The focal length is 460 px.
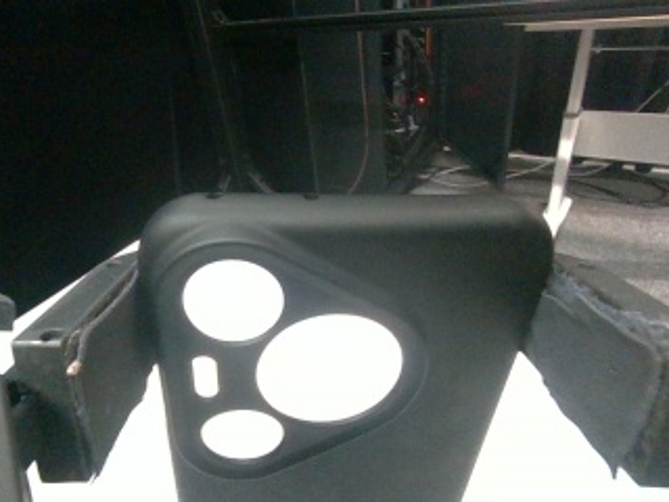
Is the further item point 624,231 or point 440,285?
point 624,231

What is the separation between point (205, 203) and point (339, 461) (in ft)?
0.202

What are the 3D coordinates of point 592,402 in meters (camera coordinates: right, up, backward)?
(0.043, -0.025, -0.080)

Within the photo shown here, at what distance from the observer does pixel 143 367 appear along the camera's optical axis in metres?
0.085

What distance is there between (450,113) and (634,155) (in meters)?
0.747

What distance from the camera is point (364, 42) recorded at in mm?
1350

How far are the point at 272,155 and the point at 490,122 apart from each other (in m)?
0.791

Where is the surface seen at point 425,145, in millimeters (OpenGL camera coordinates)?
(400, 471, -2066)

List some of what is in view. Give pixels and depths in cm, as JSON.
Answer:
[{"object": "black phone case", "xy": [343, 354], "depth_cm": 8.8}]

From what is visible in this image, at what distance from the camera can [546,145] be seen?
2104 mm

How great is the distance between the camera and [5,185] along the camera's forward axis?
96.3 cm

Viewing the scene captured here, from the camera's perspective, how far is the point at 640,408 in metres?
0.071

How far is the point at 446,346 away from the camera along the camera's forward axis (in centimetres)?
9.1

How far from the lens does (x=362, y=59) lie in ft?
4.458

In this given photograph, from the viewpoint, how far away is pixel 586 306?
0.080 metres

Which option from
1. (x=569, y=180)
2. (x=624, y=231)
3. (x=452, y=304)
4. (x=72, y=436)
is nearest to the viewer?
(x=72, y=436)

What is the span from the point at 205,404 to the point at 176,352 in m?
0.013

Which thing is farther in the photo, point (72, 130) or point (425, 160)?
point (425, 160)
